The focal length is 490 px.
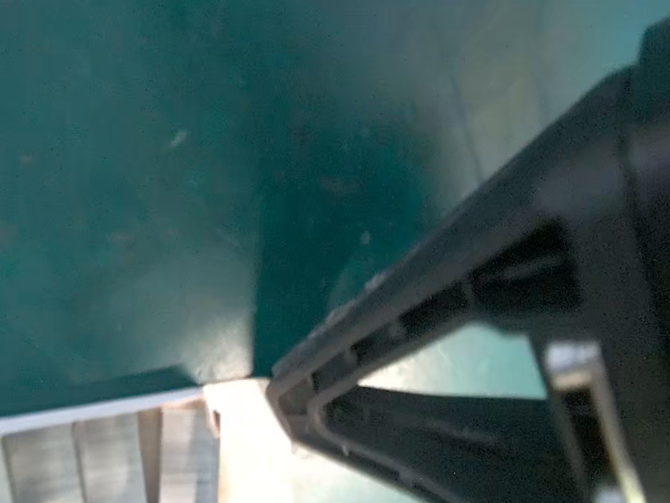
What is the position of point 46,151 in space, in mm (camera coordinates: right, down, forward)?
(-55, -18, 90)

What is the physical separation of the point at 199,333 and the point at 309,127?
0.049 m

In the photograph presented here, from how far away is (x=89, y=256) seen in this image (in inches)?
3.73

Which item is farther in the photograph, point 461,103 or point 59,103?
point 461,103

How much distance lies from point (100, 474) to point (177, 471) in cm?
1.7

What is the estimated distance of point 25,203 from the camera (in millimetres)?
89

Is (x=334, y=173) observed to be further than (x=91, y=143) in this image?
Yes

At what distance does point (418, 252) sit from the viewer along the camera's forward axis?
0.077 m

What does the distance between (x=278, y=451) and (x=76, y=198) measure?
6.9cm

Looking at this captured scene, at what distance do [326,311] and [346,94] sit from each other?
0.045m

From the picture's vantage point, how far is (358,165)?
0.117 m

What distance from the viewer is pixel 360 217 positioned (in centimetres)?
11.9

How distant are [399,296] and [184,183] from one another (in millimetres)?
52

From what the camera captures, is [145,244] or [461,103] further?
[461,103]

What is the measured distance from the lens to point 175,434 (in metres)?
0.100

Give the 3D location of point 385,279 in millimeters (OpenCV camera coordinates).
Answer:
(8, 5, 82)

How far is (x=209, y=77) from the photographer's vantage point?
10.2 cm

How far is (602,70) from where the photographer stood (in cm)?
14.2

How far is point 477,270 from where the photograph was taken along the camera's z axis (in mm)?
70

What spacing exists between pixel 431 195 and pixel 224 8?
0.060 metres

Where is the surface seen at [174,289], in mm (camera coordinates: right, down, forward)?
(-35, 8, 102)
